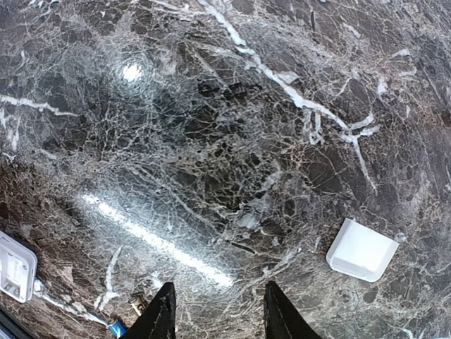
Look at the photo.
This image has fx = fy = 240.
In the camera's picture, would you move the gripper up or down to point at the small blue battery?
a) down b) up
a

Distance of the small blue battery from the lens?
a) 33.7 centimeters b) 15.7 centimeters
b

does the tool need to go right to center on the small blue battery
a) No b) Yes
a

